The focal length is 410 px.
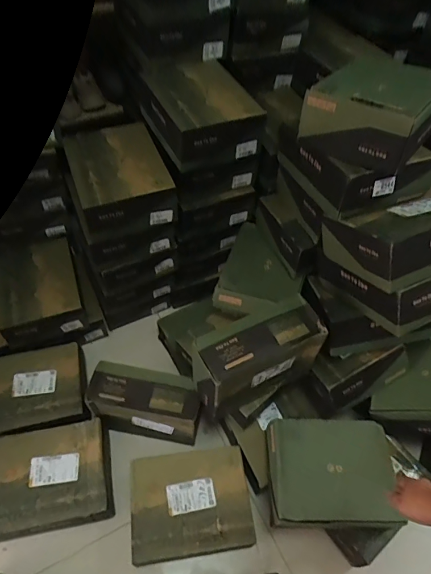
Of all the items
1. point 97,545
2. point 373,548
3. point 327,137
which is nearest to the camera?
point 327,137

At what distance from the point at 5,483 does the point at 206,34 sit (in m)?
1.389

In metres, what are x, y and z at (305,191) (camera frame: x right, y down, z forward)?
(0.249, -0.264, 1.125)

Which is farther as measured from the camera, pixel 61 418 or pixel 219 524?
pixel 61 418

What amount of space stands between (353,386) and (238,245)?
570 millimetres

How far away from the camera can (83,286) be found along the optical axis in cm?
150.2

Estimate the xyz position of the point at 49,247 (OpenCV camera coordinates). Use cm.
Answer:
(-59.4, -14.1, 145.1)

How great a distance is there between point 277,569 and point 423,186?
44.59 inches

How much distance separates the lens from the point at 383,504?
103.5cm

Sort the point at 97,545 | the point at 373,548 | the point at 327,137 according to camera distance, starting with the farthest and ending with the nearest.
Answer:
1. the point at 97,545
2. the point at 373,548
3. the point at 327,137

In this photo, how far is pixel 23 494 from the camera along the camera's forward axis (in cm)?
109.7

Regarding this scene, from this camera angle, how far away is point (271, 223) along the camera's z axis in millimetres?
1263

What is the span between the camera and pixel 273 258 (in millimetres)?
1297

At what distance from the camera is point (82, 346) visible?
4.949 feet

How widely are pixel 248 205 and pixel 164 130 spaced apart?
38.1cm

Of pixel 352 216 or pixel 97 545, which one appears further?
pixel 97 545

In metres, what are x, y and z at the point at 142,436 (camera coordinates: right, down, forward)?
(-0.240, 0.493, 1.337)

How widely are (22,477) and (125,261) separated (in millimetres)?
669

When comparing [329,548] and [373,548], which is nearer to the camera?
[373,548]

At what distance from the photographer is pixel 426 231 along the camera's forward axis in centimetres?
87.8

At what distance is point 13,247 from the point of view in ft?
4.689

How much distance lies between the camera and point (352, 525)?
40.18 inches

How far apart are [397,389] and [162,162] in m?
0.959
